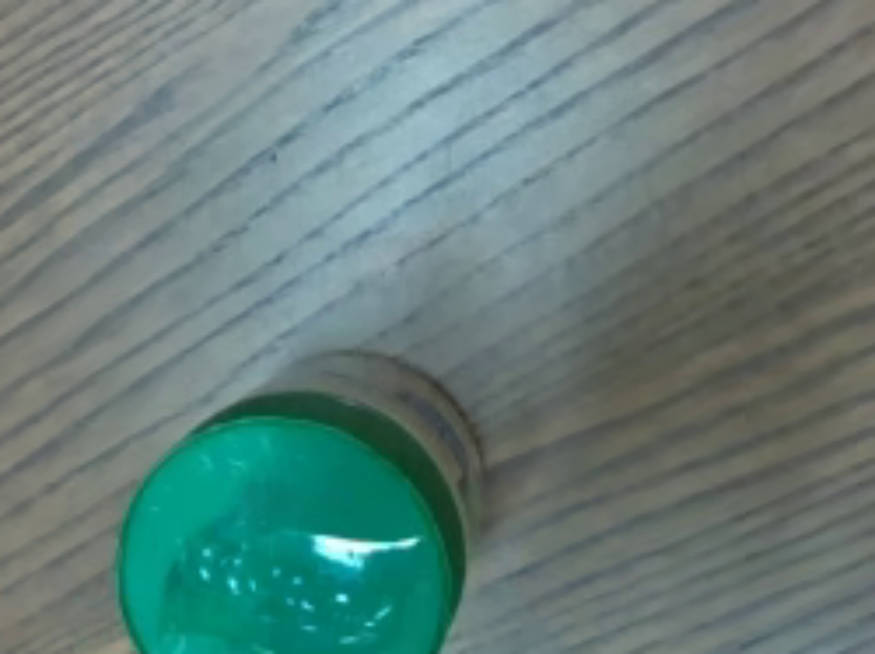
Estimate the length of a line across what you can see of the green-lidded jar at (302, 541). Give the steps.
Actual span ≈ 6.3 cm
Opposite edges: (140, 488), (459, 594)
Span in pixels = √((459 - 140)² + (594 - 488)²) = 336 px
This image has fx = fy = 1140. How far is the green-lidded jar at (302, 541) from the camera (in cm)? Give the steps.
Distance = focal length · actual span / span in pixels = 1140 · 6.3 / 336 = 21.4 cm
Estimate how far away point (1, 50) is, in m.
0.28
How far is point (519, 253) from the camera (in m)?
0.28
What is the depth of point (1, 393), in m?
0.30
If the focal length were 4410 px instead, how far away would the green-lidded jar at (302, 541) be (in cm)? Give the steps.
Distance = focal length · actual span / span in pixels = 4410 · 6.3 / 336 = 82.7 cm
